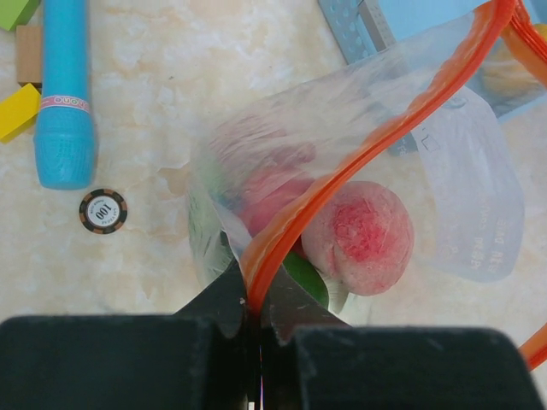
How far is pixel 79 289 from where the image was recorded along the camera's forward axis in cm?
30.6

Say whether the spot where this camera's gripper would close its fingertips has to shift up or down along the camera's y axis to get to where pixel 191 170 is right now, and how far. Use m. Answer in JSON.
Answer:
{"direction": "up", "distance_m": 0.051}

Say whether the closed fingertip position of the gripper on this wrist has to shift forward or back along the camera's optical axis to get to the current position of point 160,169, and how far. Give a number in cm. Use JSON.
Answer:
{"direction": "forward", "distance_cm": 18.4}

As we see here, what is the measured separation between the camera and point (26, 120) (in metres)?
0.294

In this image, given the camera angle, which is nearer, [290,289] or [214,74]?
[290,289]

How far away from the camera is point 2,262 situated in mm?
292

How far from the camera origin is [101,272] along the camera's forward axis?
12.30 inches

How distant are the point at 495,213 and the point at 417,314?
0.473ft

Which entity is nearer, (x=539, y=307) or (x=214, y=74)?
(x=214, y=74)

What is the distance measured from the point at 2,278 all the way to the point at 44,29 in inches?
8.20

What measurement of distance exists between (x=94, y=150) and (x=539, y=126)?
0.501 meters

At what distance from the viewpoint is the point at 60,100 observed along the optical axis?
11.05 inches

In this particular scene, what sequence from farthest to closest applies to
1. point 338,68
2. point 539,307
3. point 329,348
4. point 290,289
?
point 539,307 → point 338,68 → point 290,289 → point 329,348

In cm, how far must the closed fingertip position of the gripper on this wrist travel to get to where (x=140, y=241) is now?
20.7

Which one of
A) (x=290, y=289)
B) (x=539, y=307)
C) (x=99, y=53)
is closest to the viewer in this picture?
(x=290, y=289)

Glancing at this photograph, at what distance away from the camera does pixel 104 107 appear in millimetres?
324

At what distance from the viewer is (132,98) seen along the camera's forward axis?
33.1cm

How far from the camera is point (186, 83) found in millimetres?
346

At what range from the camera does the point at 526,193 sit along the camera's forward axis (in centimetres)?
44.2

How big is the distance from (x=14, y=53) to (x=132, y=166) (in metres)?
0.139

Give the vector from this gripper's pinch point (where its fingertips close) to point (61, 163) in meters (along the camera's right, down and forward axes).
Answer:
(-0.156, -0.051, 0.126)

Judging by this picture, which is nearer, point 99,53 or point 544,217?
point 99,53

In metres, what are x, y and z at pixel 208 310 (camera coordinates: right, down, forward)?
(-0.015, 0.024, 0.082)

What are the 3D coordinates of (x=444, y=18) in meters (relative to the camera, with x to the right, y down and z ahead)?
(0.195, -0.214, 0.429)

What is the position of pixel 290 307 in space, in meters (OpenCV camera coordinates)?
(0.004, 0.024, 0.086)

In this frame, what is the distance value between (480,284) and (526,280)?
0.210ft

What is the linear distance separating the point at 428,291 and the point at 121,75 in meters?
0.374
